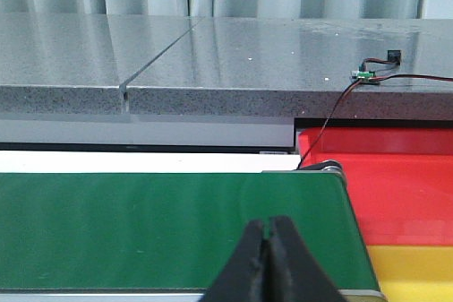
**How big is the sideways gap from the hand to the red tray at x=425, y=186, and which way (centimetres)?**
right: 18.2 centimetres

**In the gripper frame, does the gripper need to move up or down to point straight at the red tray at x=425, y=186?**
down

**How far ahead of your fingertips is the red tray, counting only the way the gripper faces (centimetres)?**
~36.9 centimetres

